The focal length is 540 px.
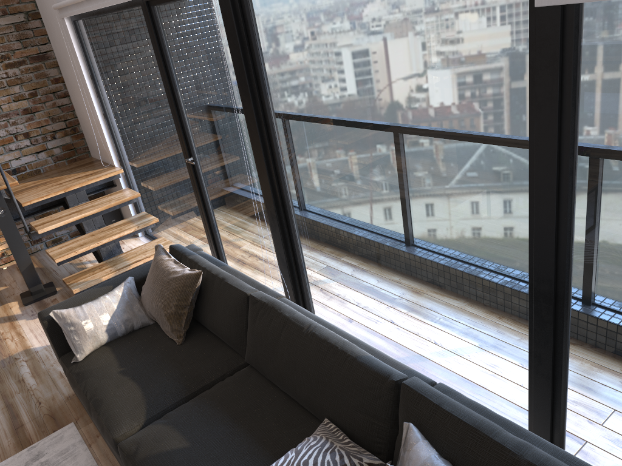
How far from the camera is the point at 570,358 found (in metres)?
1.88

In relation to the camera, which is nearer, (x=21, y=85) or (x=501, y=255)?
(x=501, y=255)

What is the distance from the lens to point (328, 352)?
2.10 metres

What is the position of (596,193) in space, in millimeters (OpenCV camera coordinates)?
(830, -140, 1564)

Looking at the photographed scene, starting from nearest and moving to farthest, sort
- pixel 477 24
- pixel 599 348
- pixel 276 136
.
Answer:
pixel 477 24 → pixel 599 348 → pixel 276 136

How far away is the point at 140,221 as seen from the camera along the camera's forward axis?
4.65 meters

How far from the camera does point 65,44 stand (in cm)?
472

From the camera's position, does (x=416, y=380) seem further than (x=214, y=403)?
No

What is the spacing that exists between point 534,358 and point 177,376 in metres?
1.60

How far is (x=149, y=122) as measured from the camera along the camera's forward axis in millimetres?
4071

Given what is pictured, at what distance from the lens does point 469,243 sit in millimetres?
2033

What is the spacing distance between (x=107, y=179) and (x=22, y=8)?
5.64 ft

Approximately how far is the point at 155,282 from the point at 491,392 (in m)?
1.79

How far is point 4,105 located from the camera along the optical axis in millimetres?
4958

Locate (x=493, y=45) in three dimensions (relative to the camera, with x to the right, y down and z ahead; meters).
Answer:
(0.55, -0.60, 1.63)

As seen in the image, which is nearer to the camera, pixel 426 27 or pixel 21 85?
pixel 426 27

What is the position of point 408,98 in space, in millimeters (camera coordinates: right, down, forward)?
(359, -526, 1984)

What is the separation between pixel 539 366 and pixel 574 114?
0.93 m

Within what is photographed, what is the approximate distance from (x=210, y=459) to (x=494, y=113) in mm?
1621

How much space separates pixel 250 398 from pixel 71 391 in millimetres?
1491

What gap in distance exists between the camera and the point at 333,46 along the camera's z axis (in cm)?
219

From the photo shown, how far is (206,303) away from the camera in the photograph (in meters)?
2.86

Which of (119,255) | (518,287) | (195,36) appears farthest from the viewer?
(119,255)
